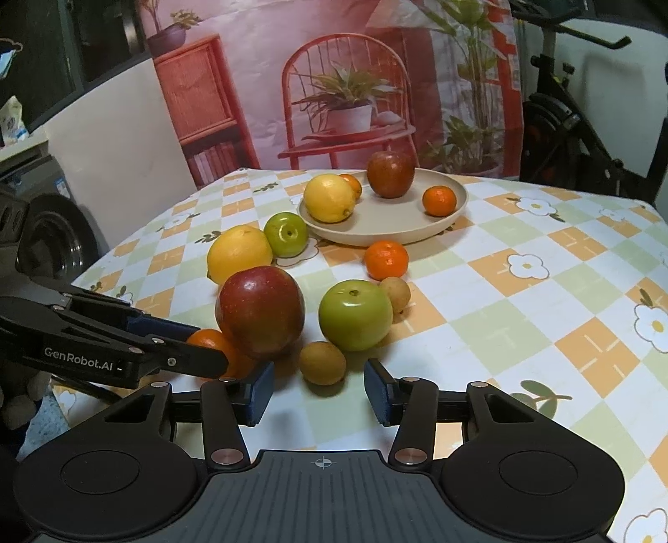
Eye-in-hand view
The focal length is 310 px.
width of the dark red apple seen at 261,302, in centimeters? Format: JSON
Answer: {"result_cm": 5.6}
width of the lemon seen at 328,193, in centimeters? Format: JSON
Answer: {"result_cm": 5.7}
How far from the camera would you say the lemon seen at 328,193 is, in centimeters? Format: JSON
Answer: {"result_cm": 32.0}
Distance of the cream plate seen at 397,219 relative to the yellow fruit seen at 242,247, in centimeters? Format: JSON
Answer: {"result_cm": 17.1}
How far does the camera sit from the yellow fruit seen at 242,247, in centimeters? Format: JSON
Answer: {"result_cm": 26.0}
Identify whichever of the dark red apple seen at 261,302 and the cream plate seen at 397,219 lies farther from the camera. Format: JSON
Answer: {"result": "cream plate"}
